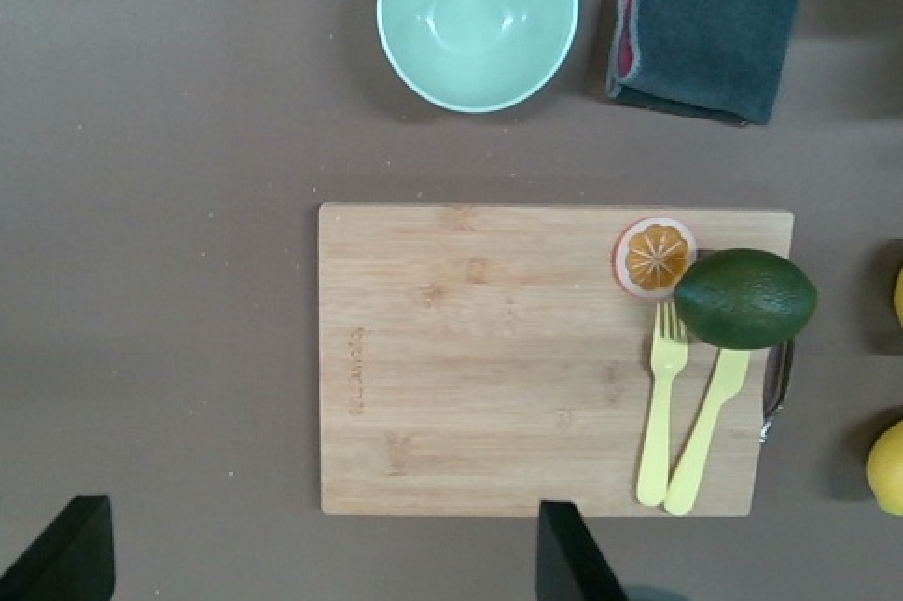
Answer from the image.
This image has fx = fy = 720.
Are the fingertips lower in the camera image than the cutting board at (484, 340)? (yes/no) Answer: yes
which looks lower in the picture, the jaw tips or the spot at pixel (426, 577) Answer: the spot at pixel (426, 577)
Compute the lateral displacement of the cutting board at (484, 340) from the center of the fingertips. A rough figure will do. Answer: right: 4 in
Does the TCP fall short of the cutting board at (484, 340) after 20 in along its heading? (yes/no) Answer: no
